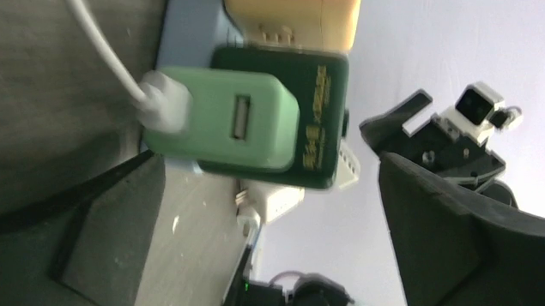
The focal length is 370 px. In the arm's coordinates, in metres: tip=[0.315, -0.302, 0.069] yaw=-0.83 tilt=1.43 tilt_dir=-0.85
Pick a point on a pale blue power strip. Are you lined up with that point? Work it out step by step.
Pale blue power strip: pixel (200, 29)
Where the gripper would land, going straight down: (270, 162)
Error right in the image ≈ 0.046 m (as if seen from straight overhead; perspective puts the point's pixel left of the landing spot)
Error up in the image ≈ 0.025 m
Image right, in the arm's axes = (cos(yaw), sin(yaw)) = (cos(-0.83), sin(-0.83)) = (0.675, -0.738)
Image up, in the arm's axes = (-sin(yaw), cos(yaw)) = (0.738, 0.675)
Move = error right · image right + error up · image up = 0.046 · (0.675, -0.738) + 0.025 · (0.738, 0.675) = (0.050, -0.017) m
New position = tip + move = (0.315, -0.302) + (0.050, -0.017) = (0.365, -0.319) m
Length of the move = √(0.050² + (-0.017)²) = 0.053 m
Lined up (within 0.02 m)? 0.053 ≥ 0.02, so no
